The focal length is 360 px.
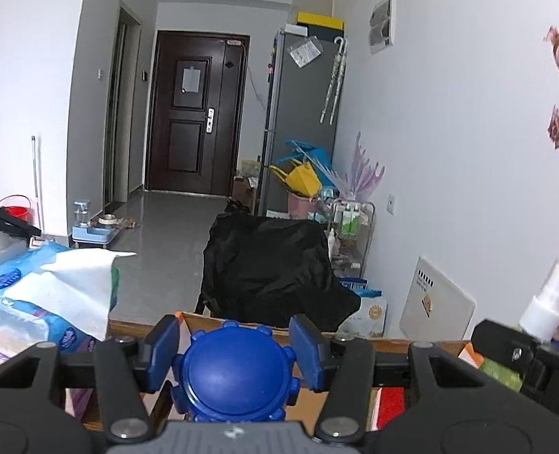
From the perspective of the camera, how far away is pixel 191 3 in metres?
3.824

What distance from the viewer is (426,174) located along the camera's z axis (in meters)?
1.438

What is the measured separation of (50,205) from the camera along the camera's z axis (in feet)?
7.381

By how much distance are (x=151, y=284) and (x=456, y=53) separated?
2.060 meters

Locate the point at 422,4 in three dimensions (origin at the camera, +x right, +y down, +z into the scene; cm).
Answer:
(72.2, -106.7, 140.0)

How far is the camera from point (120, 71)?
324.2 centimetres

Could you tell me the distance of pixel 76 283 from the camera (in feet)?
0.932

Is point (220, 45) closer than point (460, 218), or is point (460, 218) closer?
point (460, 218)

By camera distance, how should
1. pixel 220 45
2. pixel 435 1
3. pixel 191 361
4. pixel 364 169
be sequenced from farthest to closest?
pixel 220 45, pixel 364 169, pixel 435 1, pixel 191 361

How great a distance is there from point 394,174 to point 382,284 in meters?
0.555

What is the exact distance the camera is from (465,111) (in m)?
1.147

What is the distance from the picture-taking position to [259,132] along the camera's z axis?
446.4 centimetres

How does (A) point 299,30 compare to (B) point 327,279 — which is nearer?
(B) point 327,279

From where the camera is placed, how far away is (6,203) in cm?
216.8

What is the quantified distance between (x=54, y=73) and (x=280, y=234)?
6.521 feet

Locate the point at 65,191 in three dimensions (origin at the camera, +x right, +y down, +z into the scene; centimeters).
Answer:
(-152.0, -26.6, 224.6)

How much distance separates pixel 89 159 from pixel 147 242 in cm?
86.4

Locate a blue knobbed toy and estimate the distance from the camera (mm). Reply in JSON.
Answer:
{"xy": [236, 379], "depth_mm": 119}
